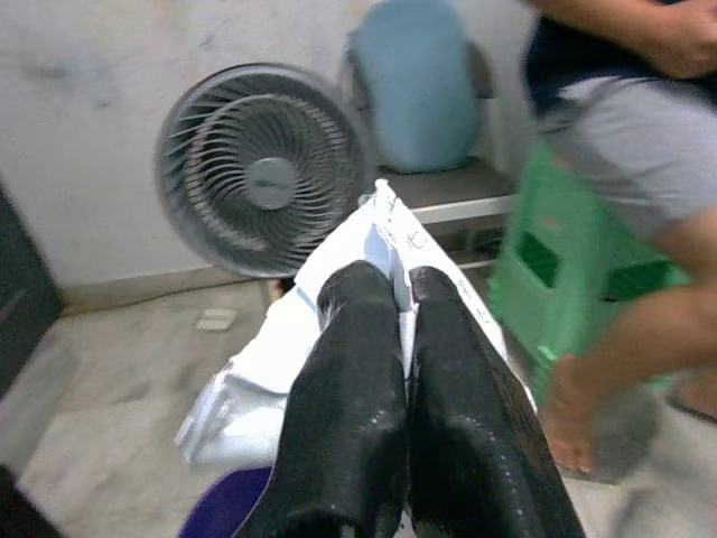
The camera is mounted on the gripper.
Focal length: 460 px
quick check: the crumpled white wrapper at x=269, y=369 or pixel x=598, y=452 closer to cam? crumpled white wrapper at x=269, y=369
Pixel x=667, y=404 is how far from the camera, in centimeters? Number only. 97.6
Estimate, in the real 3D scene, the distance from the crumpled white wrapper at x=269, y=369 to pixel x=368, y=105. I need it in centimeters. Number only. 117.2
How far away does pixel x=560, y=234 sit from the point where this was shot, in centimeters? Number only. 89.1
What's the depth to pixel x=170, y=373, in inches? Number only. 46.3
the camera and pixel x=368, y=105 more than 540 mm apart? Yep
